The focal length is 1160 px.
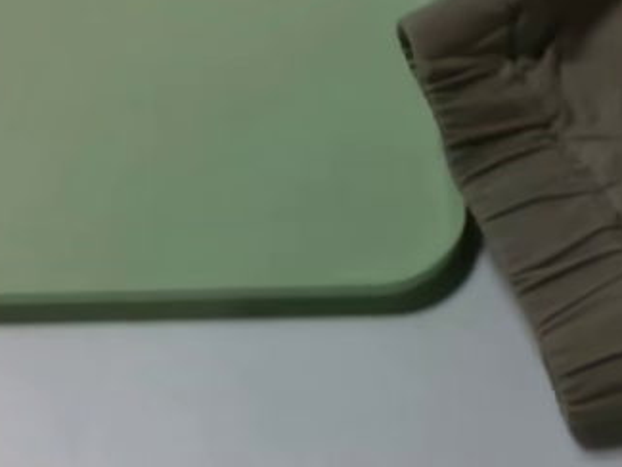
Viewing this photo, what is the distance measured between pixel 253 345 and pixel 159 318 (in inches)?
1.35

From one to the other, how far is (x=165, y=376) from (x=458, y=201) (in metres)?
0.12

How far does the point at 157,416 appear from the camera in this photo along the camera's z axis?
1.249 feet

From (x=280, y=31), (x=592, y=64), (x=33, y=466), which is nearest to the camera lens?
(x=33, y=466)

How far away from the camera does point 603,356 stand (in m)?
0.35

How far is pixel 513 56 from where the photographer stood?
40.6 centimetres

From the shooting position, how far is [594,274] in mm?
369

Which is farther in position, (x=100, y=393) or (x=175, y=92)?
(x=175, y=92)

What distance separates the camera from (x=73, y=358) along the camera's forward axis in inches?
15.53

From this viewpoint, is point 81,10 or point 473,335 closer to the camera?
point 473,335

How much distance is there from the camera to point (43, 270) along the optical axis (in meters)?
0.41

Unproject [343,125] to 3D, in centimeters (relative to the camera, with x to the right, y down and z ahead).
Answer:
(1.2, -4.1, 44.2)

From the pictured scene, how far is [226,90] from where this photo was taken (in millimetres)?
454

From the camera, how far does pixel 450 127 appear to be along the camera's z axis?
1.285 feet

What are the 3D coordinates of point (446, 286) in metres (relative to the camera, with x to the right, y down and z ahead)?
(0.047, 0.018, 0.404)

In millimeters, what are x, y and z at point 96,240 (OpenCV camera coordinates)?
(-76, 3, 417)

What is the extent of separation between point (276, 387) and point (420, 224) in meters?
0.08

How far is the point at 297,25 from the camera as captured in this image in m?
0.47

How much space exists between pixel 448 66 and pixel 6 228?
16.6 cm

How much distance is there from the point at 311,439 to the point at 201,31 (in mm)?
182

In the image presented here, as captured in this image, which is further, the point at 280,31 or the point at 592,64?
the point at 280,31

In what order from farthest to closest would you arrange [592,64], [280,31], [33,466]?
[280,31], [592,64], [33,466]

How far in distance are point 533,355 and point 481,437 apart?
3.6 cm
